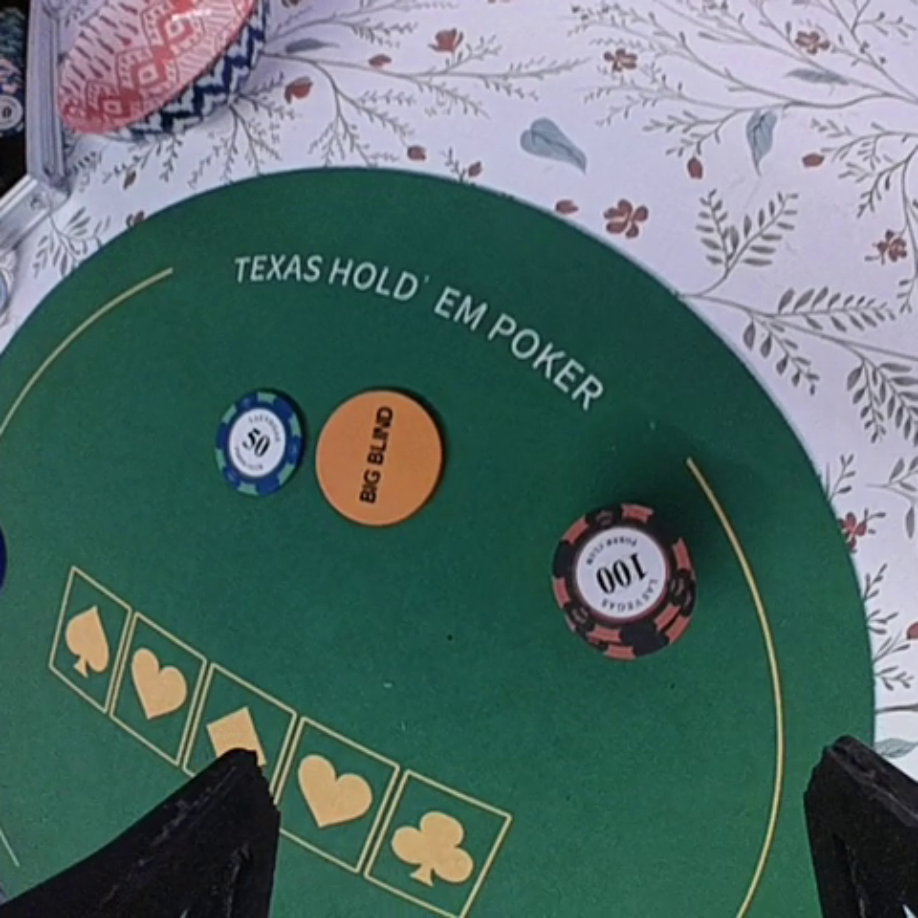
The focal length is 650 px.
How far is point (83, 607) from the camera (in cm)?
24.5
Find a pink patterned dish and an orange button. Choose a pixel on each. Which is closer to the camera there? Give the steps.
Pink patterned dish: at (140, 52), depth ~ 25.5 cm
Orange button: at (379, 444), depth ~ 23.1 cm
Depths: 23.1 < 25.5
Closer to the camera: orange button
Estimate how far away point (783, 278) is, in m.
0.23
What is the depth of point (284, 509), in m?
0.24
